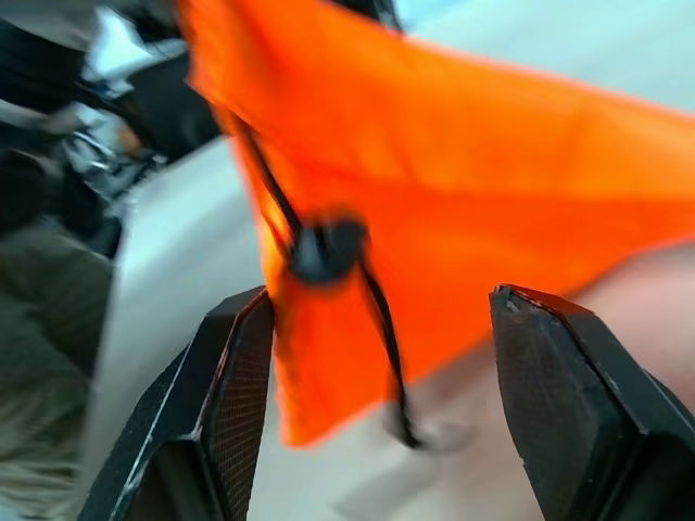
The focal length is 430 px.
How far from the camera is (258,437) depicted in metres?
0.081

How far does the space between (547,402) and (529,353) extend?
0.011 meters

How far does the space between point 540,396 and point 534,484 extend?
0.64 inches

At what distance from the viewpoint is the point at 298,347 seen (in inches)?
3.89

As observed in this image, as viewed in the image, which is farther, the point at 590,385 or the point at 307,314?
the point at 307,314

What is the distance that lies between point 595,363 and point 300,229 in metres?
0.060

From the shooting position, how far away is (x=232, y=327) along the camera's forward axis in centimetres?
7.5

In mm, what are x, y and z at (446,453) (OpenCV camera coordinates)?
(33, 60, 133)

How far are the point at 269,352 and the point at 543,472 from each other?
56 mm

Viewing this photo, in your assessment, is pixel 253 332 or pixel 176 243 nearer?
pixel 253 332

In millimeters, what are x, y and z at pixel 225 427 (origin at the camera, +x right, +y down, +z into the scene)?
(-18, 25, 65)

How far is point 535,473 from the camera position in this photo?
0.075 metres

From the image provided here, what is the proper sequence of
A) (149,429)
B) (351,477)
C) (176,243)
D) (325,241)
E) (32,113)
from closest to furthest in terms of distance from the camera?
(149,429)
(325,241)
(351,477)
(32,113)
(176,243)

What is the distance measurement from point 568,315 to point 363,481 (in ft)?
0.308

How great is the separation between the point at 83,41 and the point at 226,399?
0.248 metres

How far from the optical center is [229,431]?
0.217ft

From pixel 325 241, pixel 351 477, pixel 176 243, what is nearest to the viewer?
pixel 325 241

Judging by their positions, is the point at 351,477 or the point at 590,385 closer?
the point at 590,385

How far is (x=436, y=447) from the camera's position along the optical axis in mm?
135

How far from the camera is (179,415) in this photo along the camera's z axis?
0.060 meters

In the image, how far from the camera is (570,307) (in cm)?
7.8

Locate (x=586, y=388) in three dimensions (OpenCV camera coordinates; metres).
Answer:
(0.036, 0.019, 0.062)

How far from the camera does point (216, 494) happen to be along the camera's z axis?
0.062 metres
